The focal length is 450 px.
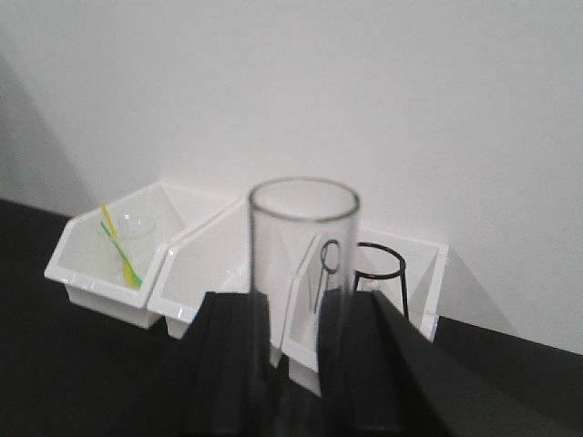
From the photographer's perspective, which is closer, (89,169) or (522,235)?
(522,235)

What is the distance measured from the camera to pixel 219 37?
2.112 feet

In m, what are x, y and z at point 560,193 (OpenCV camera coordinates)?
(0.324, -0.013, 0.549)

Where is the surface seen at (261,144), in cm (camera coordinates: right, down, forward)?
(-4.4, -9.0, 67.6)

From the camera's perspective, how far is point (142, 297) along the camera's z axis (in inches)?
21.34

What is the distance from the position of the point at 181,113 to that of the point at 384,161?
325 millimetres

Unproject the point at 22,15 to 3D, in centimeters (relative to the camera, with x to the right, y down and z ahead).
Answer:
(-45.0, -31.6, 76.2)

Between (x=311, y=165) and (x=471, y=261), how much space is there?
10.11 inches

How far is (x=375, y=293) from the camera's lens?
115 mm

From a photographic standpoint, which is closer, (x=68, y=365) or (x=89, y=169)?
(x=68, y=365)

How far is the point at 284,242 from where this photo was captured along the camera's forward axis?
105mm

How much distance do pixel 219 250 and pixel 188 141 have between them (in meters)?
0.194

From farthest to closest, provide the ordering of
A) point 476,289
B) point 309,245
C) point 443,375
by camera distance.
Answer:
point 476,289
point 309,245
point 443,375

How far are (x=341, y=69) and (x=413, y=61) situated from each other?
9.2 cm

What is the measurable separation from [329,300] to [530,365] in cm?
58.3

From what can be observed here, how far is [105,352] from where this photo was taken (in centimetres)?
54.6

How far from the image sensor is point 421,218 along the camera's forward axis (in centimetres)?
62.4

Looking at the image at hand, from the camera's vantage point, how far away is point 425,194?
0.610 meters

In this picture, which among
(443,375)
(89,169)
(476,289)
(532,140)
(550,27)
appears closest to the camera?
(443,375)

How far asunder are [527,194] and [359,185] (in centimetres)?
21.1

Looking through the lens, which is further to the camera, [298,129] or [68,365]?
[298,129]

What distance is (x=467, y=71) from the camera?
0.541 m

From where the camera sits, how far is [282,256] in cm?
10.7
